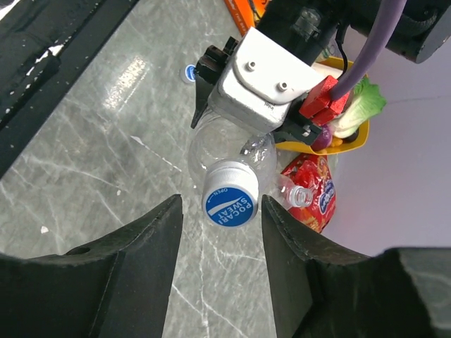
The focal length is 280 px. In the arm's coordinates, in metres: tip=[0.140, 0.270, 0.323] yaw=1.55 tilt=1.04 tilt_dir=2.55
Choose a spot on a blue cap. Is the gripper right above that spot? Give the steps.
Blue cap: pixel (231, 193)
Where the gripper would land: (220, 201)
Offset right in the image ≈ 0.000 m
Offset up in the image ≈ 0.005 m
Image right, in the arm's axes = (cos(yaw), sin(yaw)) = (cos(1.55), sin(1.55)) = (0.021, 1.000)
Image up, in the arm's axes = (-sin(yaw), cos(yaw)) = (-1.000, 0.021)
Move = offset right * image right + offset up * image up = 0.000 * (0.021, 1.000) + 0.005 * (-1.000, 0.021) = (-0.005, 0.000) m
Target = tip + move = (0.140, 0.270) + (-0.005, 0.000) = (0.135, 0.270) m
Distance to move = sqrt((-0.005)^2 + 0.000^2) = 0.005 m
Lined up (within 0.02 m)? 0.005 < 0.02, so yes
